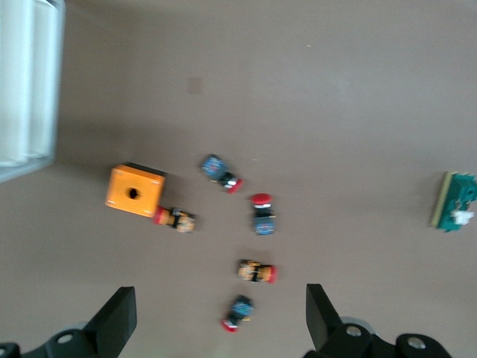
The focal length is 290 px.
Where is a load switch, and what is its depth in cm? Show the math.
Pixel: (456, 202)
Endpoints: (448, 231), (462, 174)
Span in pixels = √((462 − 448)² + (231 − 174)²) = 59 px
Physical span ≈ 12.0 cm
Distance from the camera = focal length × physical span / span in pixels = 290 × 12.0 / 59 = 59.0 cm
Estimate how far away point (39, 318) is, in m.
0.632
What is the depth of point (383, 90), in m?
0.534
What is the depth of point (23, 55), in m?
0.408
